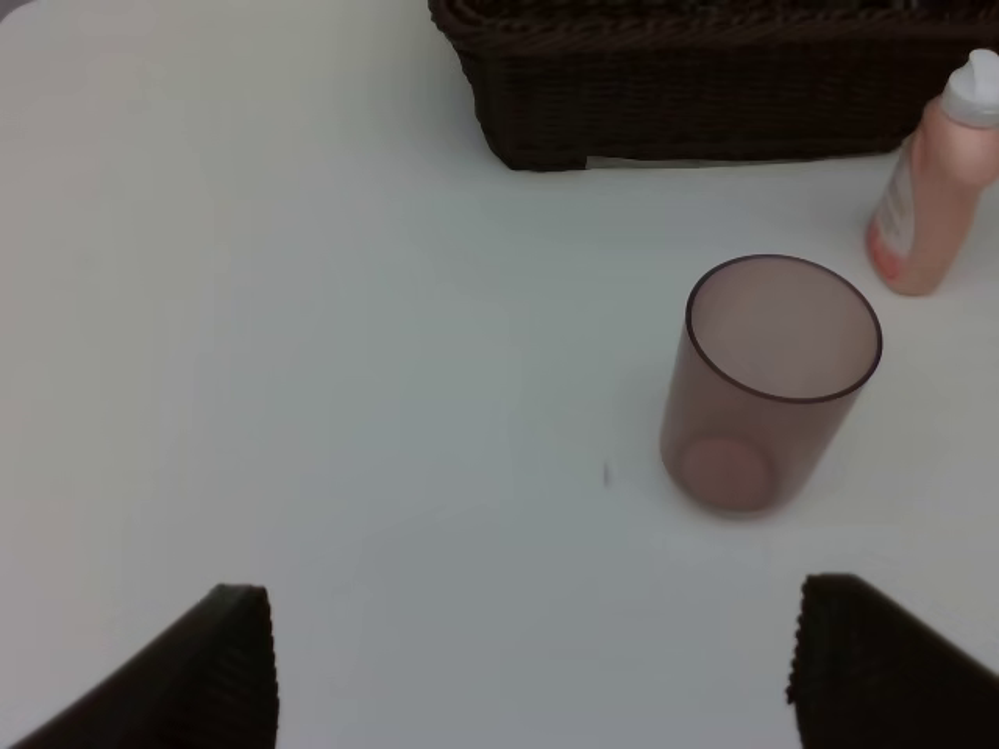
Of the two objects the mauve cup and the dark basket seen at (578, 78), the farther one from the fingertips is the dark basket.
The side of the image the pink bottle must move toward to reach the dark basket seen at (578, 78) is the left.
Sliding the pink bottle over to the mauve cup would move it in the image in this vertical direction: down.
